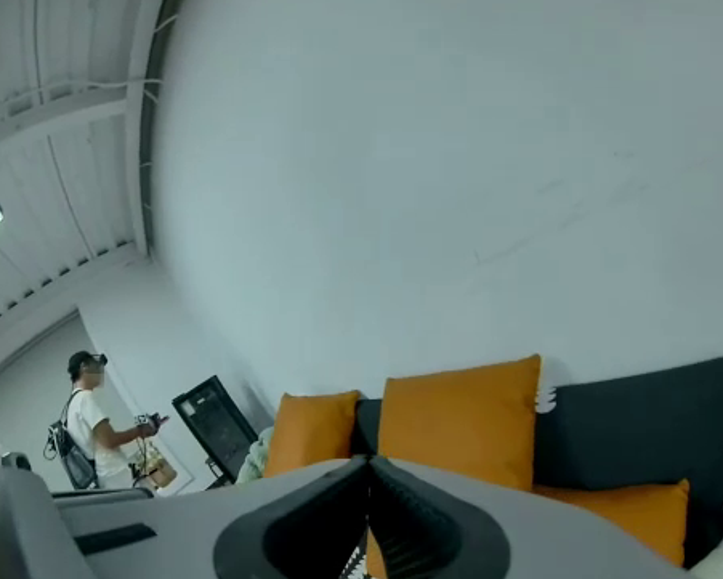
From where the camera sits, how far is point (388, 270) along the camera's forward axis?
0.548m

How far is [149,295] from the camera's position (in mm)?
2248

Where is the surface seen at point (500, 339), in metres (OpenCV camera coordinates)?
(0.275, 0.090, 0.427)

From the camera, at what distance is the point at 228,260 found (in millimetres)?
1079

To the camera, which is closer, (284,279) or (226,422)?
(284,279)

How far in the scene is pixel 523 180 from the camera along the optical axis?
32.6 centimetres

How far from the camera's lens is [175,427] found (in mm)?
1906

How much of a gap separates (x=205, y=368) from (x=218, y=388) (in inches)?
39.37

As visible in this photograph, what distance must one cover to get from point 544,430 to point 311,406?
0.724 m

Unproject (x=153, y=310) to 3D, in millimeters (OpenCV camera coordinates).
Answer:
(-2302, 137, 2216)

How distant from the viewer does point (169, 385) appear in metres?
2.035

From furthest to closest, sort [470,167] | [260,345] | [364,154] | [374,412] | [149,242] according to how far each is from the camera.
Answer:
[149,242] > [260,345] > [374,412] > [364,154] > [470,167]

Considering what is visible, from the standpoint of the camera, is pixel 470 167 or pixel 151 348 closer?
pixel 470 167

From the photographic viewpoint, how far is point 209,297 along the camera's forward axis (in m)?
1.518

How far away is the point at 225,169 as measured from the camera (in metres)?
0.833

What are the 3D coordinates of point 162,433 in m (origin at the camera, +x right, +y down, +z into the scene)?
(-2.103, 1.394, 1.813)

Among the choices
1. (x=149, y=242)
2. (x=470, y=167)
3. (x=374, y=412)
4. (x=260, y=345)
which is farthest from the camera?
(x=149, y=242)

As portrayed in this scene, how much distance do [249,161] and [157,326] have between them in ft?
8.145

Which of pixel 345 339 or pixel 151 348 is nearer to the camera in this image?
pixel 345 339

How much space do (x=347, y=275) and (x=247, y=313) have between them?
773 millimetres

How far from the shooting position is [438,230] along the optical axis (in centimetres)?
44.5

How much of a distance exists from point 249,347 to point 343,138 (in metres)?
1.276

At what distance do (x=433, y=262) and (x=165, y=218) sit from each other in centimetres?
208.3
